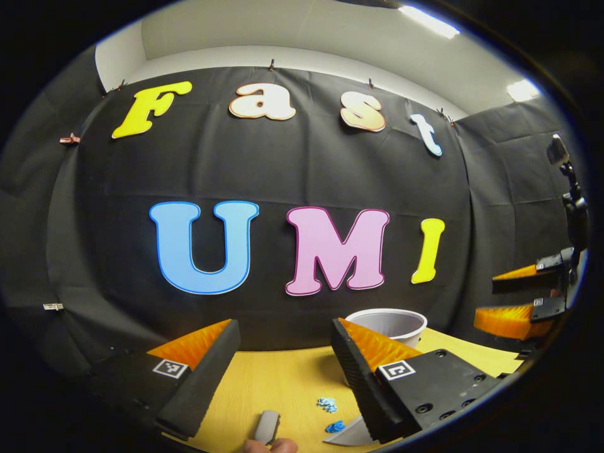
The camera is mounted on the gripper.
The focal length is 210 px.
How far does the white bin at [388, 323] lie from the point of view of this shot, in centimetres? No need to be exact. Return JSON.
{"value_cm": 49}

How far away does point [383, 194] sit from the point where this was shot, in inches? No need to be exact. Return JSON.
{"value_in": 25}

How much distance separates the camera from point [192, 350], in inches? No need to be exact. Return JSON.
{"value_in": 3}

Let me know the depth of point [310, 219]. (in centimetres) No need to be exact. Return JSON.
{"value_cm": 60}

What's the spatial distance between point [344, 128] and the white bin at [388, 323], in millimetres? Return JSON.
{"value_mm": 740}

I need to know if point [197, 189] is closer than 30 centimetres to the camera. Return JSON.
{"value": false}

